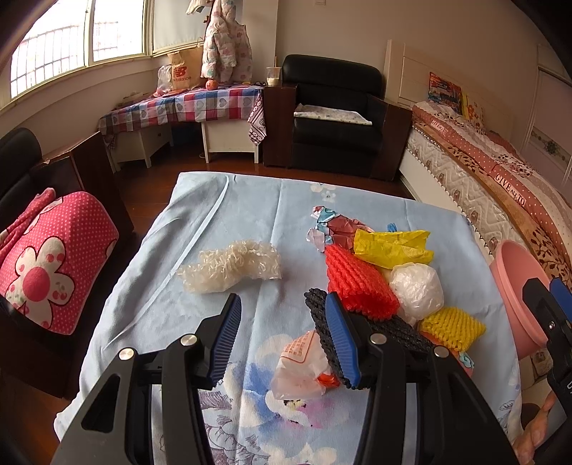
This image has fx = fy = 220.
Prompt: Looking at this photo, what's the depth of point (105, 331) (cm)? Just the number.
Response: 15.7

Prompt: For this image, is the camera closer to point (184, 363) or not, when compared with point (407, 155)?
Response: Yes

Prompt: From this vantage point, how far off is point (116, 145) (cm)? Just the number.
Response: 124.4

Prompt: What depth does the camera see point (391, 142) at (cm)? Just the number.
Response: 116.9

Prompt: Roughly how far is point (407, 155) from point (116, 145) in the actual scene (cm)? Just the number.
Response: 215.4

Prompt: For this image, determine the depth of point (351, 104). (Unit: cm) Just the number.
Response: 138.4

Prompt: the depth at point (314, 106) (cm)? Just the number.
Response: 131.6

